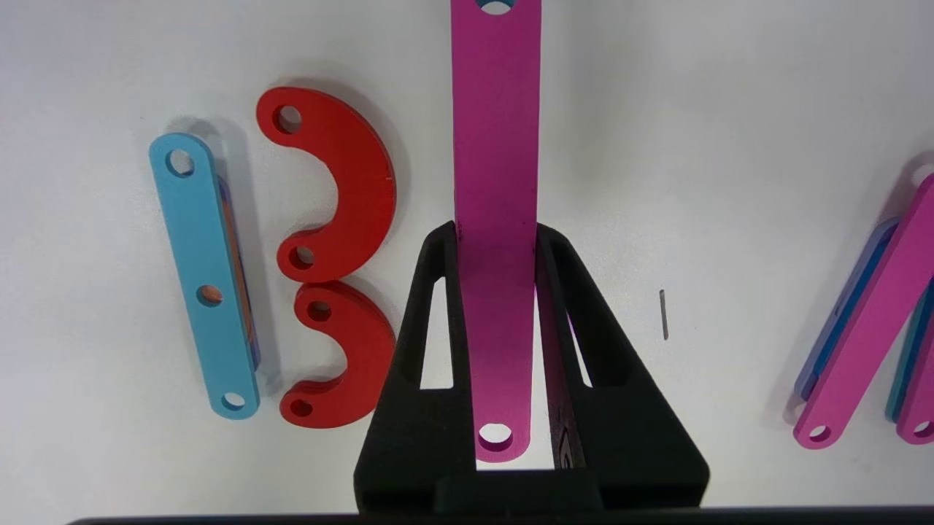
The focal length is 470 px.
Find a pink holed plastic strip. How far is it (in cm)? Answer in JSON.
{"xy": [494, 39], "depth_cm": 10.5}
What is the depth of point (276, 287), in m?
0.190
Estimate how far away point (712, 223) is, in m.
0.182
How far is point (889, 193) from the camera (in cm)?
17.9
